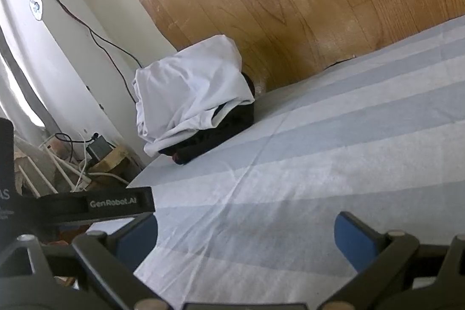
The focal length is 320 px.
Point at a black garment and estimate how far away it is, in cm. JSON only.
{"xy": [241, 117], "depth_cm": 48.5}
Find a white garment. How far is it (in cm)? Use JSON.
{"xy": [179, 90], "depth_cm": 53.9}
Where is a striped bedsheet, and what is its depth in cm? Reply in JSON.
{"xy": [441, 134], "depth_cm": 18.0}
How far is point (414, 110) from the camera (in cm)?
22.7
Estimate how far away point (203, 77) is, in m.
0.510
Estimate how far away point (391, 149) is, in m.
0.206
